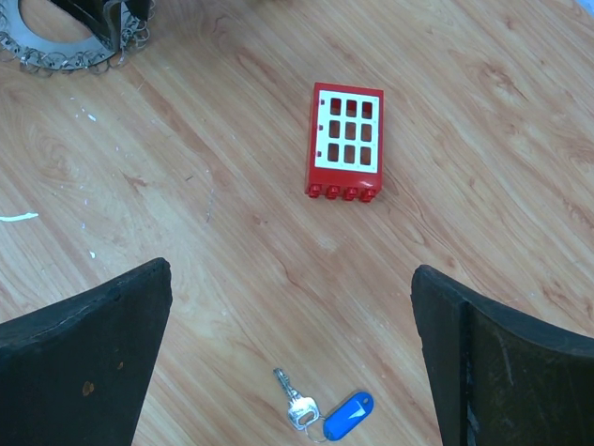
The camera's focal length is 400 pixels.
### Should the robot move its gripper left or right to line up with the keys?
right

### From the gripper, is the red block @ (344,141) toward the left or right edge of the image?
right

